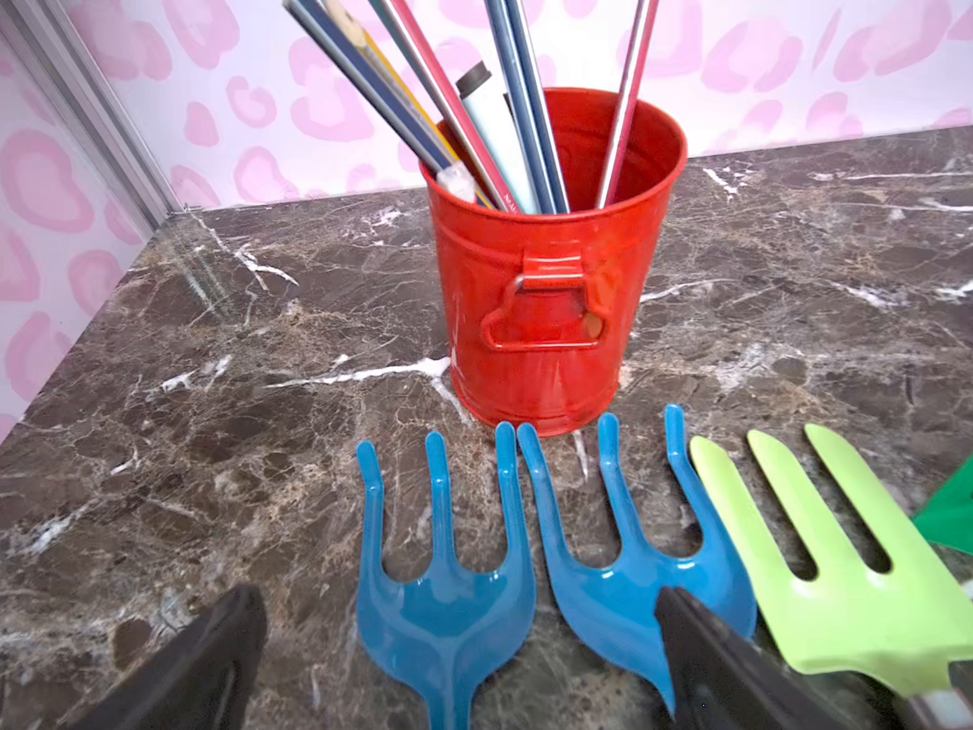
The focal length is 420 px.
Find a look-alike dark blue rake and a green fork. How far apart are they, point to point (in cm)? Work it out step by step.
Look-alike dark blue rake: pixel (446, 626), depth ≈ 15.8 cm
Green fork: pixel (889, 626), depth ≈ 14.6 cm
Offset in the image plane ≈ 15.6 cm
Depth offset = 15.8 − 14.6 = 1.2 cm
Distance = √(offset in the image plane² + depth offset²) = √(15.6² + 1.2²) = 15.6 cm
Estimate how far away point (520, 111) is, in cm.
13.9
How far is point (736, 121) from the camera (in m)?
0.363
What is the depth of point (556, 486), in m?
0.192
